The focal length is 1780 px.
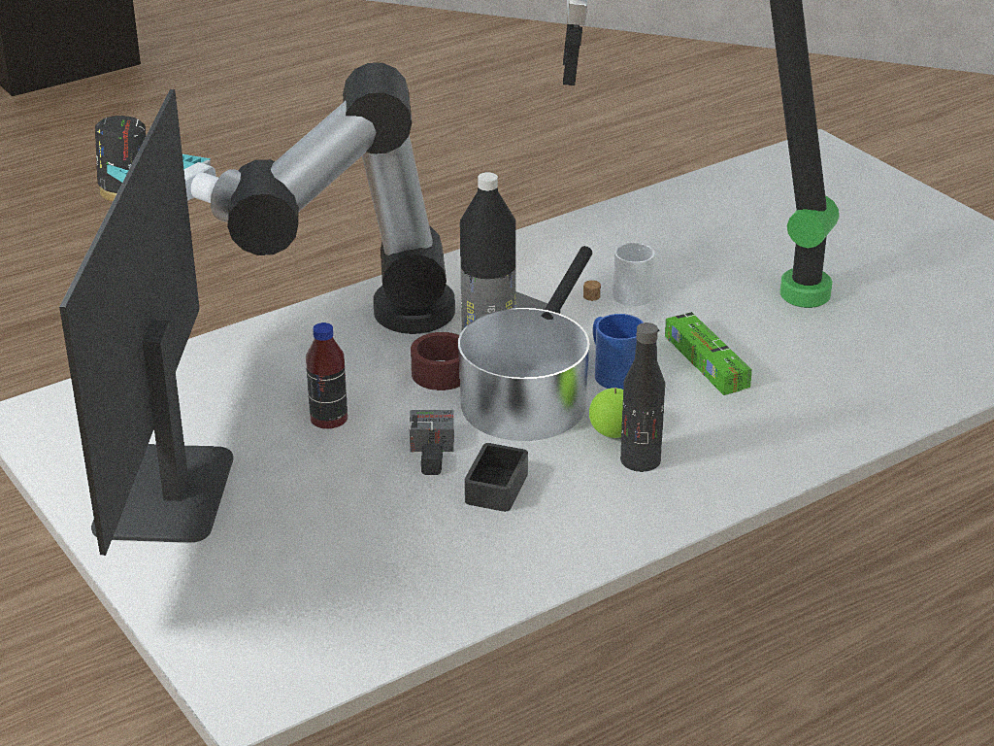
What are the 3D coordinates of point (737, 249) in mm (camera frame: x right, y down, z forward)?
(429, -221, 3169)

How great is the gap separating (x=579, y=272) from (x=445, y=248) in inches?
81.17

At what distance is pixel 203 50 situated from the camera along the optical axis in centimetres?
602.2

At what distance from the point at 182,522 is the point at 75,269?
8.008 ft

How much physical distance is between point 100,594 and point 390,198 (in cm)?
80.0

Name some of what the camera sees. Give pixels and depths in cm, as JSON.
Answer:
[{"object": "tray", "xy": [496, 477], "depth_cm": 260.2}, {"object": "bottle", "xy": [643, 405], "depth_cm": 255.2}]

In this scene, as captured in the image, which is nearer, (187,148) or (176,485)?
(176,485)

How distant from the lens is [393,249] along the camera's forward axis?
2.881 m

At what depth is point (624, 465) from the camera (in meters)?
2.628

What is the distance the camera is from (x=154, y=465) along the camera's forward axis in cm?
261.7

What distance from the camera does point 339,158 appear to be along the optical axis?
2703 mm

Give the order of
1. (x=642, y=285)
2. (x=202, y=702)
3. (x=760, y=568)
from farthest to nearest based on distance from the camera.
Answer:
1. (x=760, y=568)
2. (x=642, y=285)
3. (x=202, y=702)

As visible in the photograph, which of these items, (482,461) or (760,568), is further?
(760,568)

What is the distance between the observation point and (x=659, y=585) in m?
3.700

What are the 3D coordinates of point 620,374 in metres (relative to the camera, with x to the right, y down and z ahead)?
(0.194, 0.002, 2.779)

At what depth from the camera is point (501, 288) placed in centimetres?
279.5

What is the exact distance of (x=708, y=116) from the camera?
5.579 meters

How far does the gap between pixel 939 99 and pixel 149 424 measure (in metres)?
3.849
